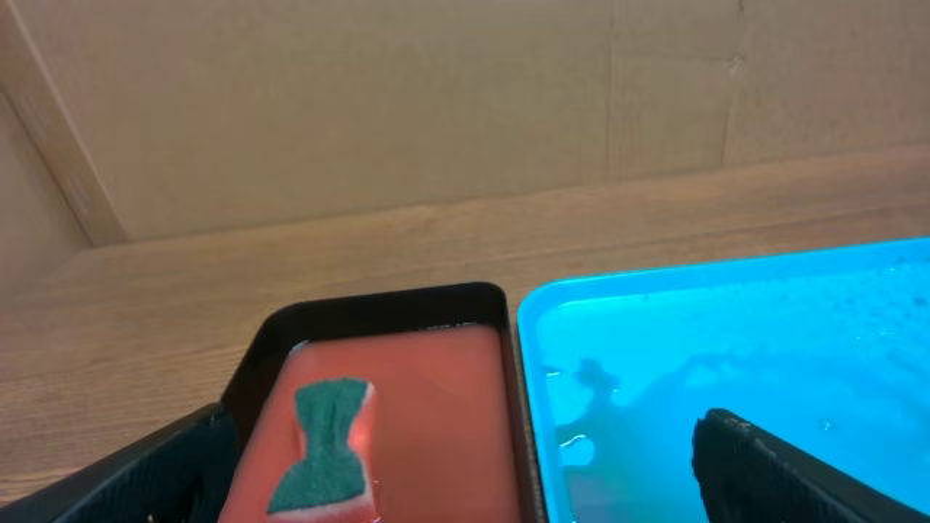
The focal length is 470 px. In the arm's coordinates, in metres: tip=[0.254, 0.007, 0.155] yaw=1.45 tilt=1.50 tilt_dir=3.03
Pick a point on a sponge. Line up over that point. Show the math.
Sponge: pixel (324, 493)
Where the gripper would land: below the picture
Error right in the picture ~ -0.090 m
Error up in the picture ~ 0.084 m
Picture right, in the arm's axes = (cos(yaw), sin(yaw)) = (cos(1.45), sin(1.45)) = (0.121, 0.993)
Picture up, in the arm's axes = (-sin(yaw), cos(yaw)) = (-0.993, 0.121)
Move = error right * picture right + error up * picture up = -0.090 * (0.121, 0.993) + 0.084 * (-0.993, 0.121) = (-0.094, -0.079) m
New position = tip + move = (0.254, 0.007) + (-0.094, -0.079) = (0.160, -0.072) m
Distance to move = sqrt((-0.094)**2 + (-0.079)**2) = 0.123 m
Already lined up (within 0.02 m)? 0.123 >= 0.02, so no
